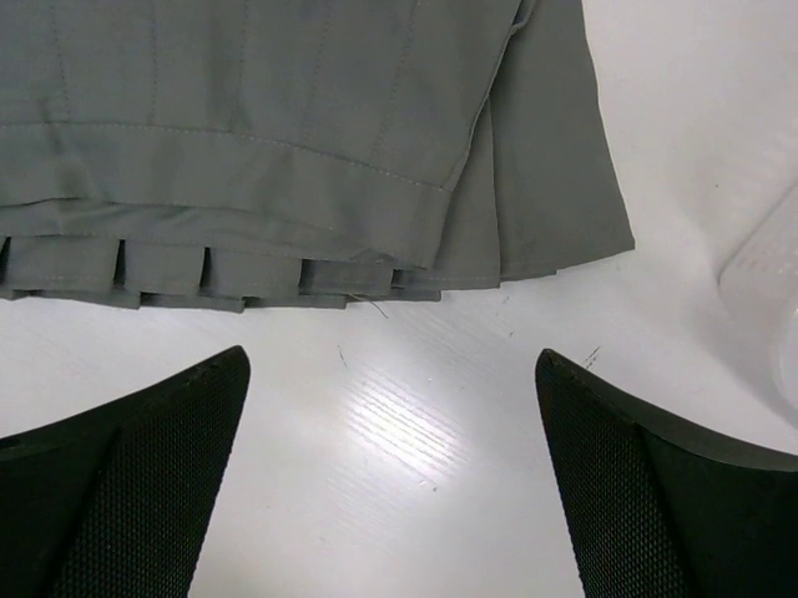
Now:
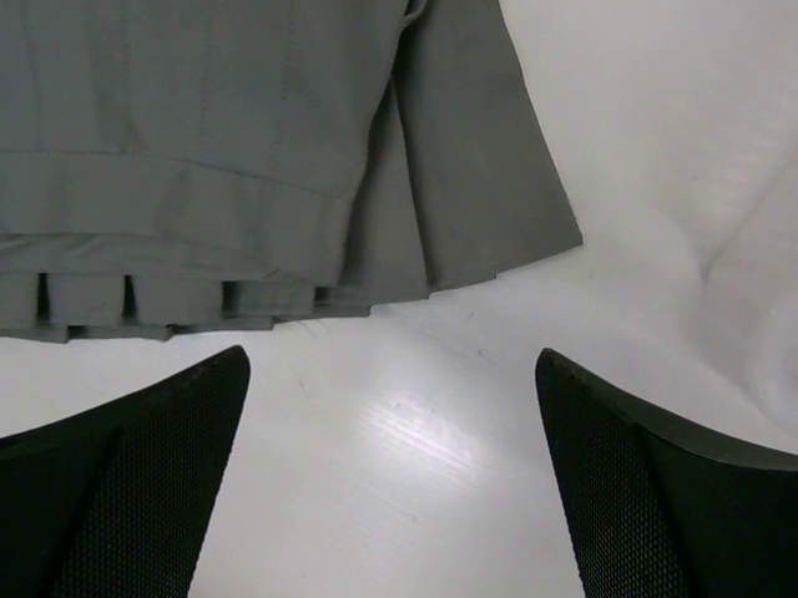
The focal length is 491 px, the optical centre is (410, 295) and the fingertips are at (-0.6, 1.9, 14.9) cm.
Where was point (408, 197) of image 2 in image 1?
[491, 192]
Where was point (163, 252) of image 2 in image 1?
[254, 227]
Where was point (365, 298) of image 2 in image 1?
[437, 284]
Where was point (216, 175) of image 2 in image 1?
[318, 158]
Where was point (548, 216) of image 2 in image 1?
[606, 219]
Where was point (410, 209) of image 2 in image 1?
[492, 204]
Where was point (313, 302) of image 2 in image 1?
[390, 284]
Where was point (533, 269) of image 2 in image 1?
[588, 268]
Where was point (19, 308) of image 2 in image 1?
[96, 271]
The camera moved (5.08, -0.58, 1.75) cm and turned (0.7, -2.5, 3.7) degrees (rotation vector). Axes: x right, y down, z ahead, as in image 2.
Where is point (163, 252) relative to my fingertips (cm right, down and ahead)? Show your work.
Same point in image 1: (254, 227)
Lens distortion: small
Without the rotation = (254, 227) rotated by (-0.7, 2.5, -3.7) degrees = (274, 243)
Shift in x = 274 - 163 = 111 px
Pixels from centre = 274 - 410 = -136 px
Depth = (focal length × move right - pixels from centre × move ahead) / shift = (491 × 5.08 - (-136) × 1.75) / 111 = (2494.28 - (-238)) / 111 = 2732.28 / 111 = 24.6 cm
Right of the camera = (x - centre x) × depth / focal length = (163 - 410) × 24.6 / 491 = -12.4 cm
Down from the camera = (y - centre y) × depth / focal length = (252 - 295) × 24.6 / 491 = -2.2 cm
From the fingertips = (right, down, depth) - fingertips = (-12.4, -2.2, 24.6) - (-0.6, 1.9, 14.9) = (-11.8, -4.1, 9.7) cm
Between the fingers? no
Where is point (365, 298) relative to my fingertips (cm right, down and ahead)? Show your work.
Same point in image 1: (437, 284)
Lens distortion: small
Without the rotation = (437, 284) rotated by (-0.7, 2.5, -3.7) degrees = (458, 288)
Shift in x = 458 - 365 = 93 px
Pixels from centre = 458 - 410 = 48 px
Depth = (focal length × move right - pixels from centre × move ahead) / shift = (491 × 5.08 - 48 × 1.75) / 93 = (2494.28 - 84) / 93 = 2410.28 / 93 = 25.9 cm
Right of the camera = (x - centre x) × depth / focal length = (365 - 410) × 25.9 / 491 = -2.4 cm
Down from the camera = (y - centre y) × depth / focal length = (298 - 295) × 25.9 / 491 = 0.2 cm
From the fingertips = (right, down, depth) - fingertips = (-2.4, 0.2, 25.9) - (-0.6, 1.9, 14.9) = (-1.8, -1.7, 11.0) cm
Between the fingers? no
